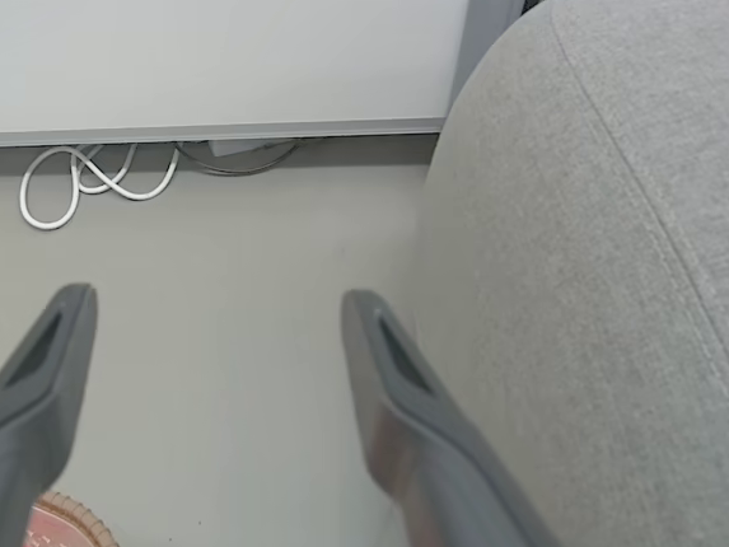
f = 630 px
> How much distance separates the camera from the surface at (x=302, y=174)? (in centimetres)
approx. 77.3 centimetres
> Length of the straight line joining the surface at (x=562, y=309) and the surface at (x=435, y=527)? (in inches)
approx. 7.6 inches
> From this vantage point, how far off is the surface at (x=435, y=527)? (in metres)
approx. 0.072 metres
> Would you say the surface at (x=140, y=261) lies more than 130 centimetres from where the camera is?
no
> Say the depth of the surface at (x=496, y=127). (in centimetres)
approx. 34.3 centimetres
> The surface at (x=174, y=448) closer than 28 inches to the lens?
yes
